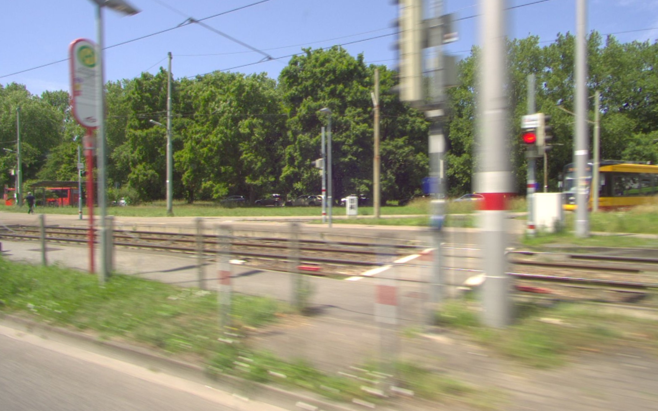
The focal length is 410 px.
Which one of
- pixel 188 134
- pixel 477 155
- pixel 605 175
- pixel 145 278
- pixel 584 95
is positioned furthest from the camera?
pixel 477 155

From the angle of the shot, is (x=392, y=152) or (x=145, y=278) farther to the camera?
(x=392, y=152)

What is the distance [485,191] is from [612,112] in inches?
2615

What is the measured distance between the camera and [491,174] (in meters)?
3.98

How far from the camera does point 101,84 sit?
584 centimetres

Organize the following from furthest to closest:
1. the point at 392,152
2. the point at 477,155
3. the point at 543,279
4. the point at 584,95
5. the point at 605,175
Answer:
the point at 477,155, the point at 392,152, the point at 605,175, the point at 584,95, the point at 543,279

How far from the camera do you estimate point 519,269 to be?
26.2ft

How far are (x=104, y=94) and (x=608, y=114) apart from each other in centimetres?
6689

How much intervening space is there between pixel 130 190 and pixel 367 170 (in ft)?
89.0

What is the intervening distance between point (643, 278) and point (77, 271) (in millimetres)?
9854

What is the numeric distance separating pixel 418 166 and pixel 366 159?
5.05m

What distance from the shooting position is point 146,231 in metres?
17.6

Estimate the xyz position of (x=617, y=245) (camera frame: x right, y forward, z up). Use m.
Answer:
(7.09, 9.89, -0.94)

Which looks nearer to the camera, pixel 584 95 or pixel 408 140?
pixel 584 95

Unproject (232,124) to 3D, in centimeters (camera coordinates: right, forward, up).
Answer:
(-945, 4091, 766)

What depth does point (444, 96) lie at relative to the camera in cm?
495

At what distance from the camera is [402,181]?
147 feet

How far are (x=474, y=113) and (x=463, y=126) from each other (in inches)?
232

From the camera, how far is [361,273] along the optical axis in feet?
25.7

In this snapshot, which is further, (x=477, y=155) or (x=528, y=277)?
(x=477, y=155)

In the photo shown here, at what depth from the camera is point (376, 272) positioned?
751cm

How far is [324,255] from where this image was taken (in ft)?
34.1

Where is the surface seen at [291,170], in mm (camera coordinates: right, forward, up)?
(-3843, 42126, 3424)
